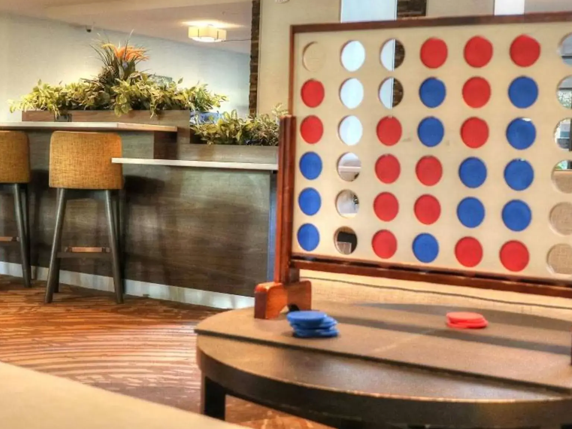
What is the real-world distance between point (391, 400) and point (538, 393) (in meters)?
0.23

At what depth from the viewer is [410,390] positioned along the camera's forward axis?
1288 millimetres

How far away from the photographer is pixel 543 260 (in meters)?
1.60

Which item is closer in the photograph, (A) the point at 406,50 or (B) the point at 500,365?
(B) the point at 500,365

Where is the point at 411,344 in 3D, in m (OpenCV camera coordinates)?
(0.22, 0.23, 1.57)

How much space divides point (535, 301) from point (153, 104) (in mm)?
3409

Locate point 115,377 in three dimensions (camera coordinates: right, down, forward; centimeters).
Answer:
(-67, 64, 355)

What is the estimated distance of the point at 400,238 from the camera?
1758 mm

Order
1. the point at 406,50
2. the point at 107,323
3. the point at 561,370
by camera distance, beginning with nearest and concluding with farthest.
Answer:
the point at 561,370 < the point at 406,50 < the point at 107,323

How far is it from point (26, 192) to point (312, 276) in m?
3.48

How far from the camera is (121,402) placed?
1.22 m

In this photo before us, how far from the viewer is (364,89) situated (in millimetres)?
1787

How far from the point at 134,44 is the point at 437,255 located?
42.4 feet

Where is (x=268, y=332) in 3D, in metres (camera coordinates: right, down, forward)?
(-0.03, 0.22, 1.66)

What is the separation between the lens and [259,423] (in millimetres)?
2948

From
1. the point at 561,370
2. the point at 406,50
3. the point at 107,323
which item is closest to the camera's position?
the point at 561,370

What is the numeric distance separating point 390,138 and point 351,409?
0.66 meters

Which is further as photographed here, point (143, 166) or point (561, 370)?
point (143, 166)

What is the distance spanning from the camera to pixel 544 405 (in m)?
1.27

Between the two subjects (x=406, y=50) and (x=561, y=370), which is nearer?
(x=561, y=370)

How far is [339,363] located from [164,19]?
11.6m

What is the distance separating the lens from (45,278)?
6104mm

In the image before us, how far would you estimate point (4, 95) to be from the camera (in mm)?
12366
